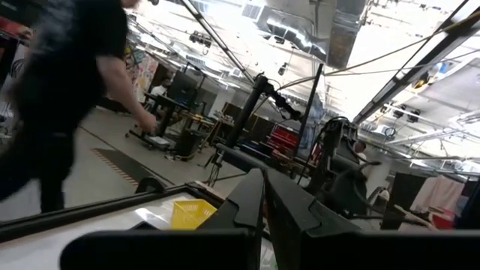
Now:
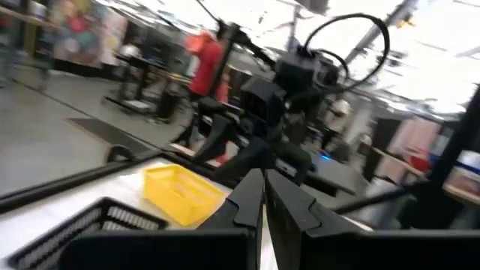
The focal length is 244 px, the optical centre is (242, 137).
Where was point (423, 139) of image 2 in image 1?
[445, 198]
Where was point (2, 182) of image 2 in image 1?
[27, 204]
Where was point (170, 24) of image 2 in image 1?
[197, 69]
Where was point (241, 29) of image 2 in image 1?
[268, 81]
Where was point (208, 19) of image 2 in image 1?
[234, 67]
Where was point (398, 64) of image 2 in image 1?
[417, 120]
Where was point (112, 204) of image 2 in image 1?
[148, 228]
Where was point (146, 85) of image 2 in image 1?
[169, 123]
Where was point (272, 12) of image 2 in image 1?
[293, 64]
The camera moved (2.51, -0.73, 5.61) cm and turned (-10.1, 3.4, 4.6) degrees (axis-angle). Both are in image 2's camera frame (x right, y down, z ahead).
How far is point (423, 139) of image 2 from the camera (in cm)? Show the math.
In image 1: (445, 198)
Lens distortion: small
Corrected for the turn = (445, 198) rotated by (10.1, -3.4, -4.6) degrees = (420, 137)
Parallax in x = 420 - 423 = -3 px, too small to triangulate
Estimated depth ≈ 368.4 cm
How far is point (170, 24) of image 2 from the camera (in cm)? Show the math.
In image 1: (197, 69)
Lens distortion: small
Corrected for the turn = (197, 69) rotated by (10.1, -3.4, -4.6) degrees = (171, 23)
Parallax in x = 171 - 170 = 1 px, too small to triangulate
Estimated depth ≈ 497.0 cm
